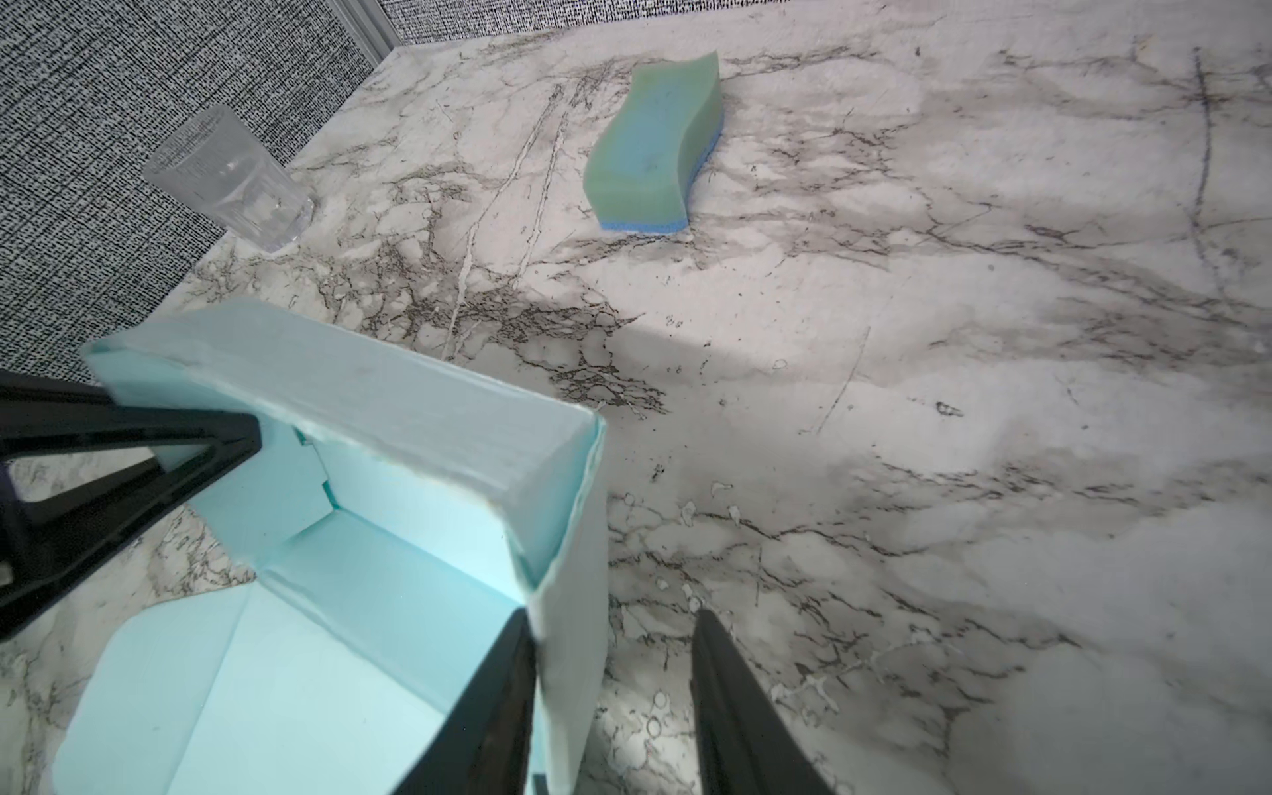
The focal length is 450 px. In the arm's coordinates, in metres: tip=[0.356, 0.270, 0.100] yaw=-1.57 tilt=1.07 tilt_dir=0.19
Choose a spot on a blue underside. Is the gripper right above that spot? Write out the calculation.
Blue underside: pixel (678, 224)
Going straight down, the gripper lands at: (689, 657)
Error right in the picture: about 0.014 m, after correcting for the viewing angle (in raw pixels, the point is left of the landing spot)
Error up in the picture: about 0.201 m
Picture right, in the arm's axes = (cos(yaw), sin(yaw)) = (cos(-1.57), sin(-1.57)) = (0.001, -1.000)
Picture up, in the arm's axes = (-sin(yaw), cos(yaw)) = (1.000, 0.001)
Move = error right * picture right + error up * picture up = 0.014 * (0.001, -1.000) + 0.201 * (1.000, 0.001) = (0.201, -0.014) m
Goal = tip + move = (0.356, 0.270) + (0.201, -0.014) = (0.557, 0.256) m
Distance to move = sqrt(0.201^2 + (-0.014)^2) = 0.201 m
Lined up (within 0.02 m)? 0.201 >= 0.02, so no
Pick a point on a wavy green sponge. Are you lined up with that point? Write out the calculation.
Wavy green sponge: pixel (656, 144)
Going straight down, the gripper lands at: (689, 657)
Error right in the picture: about 0.010 m, after correcting for the viewing angle (in raw pixels, the point is left of the landing spot)
Error up in the picture: about 0.235 m
Picture right, in the arm's axes = (cos(yaw), sin(yaw)) = (cos(-1.57), sin(-1.57)) = (0.001, -1.000)
Picture up, in the arm's axes = (-sin(yaw), cos(yaw)) = (1.000, 0.001)
Move = error right * picture right + error up * picture up = 0.010 * (0.001, -1.000) + 0.235 * (1.000, 0.001) = (0.235, -0.010) m
Goal = tip + move = (0.356, 0.270) + (0.235, -0.010) = (0.591, 0.260) m
Distance to move = sqrt(0.235^2 + (-0.010)^2) = 0.235 m
Lined up (within 0.02 m)? 0.235 >= 0.02, so no
